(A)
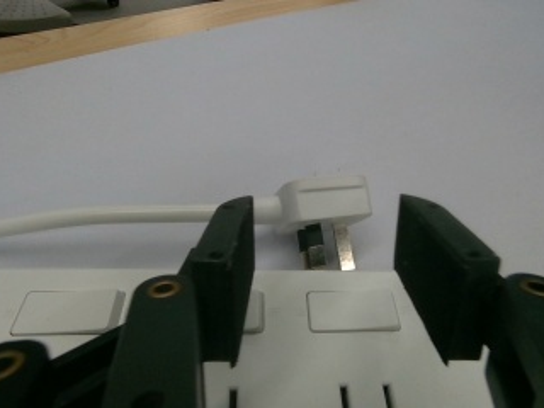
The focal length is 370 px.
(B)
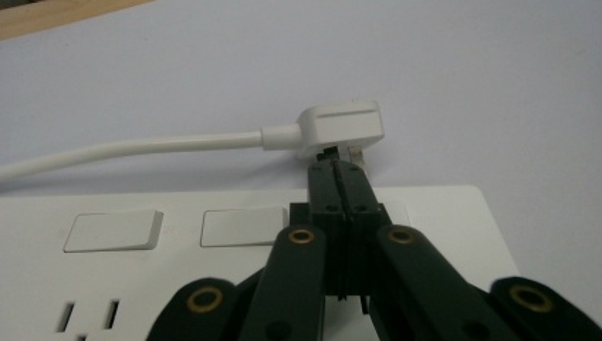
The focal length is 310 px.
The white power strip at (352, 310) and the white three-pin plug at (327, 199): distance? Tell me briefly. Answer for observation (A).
Estimated: 1.6 in.
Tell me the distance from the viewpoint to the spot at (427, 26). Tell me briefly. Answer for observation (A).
Maybe 13.3 in.
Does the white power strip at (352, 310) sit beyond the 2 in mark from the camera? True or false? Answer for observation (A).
True.
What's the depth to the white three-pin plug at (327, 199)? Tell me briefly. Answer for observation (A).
I'd say 5.4 in.
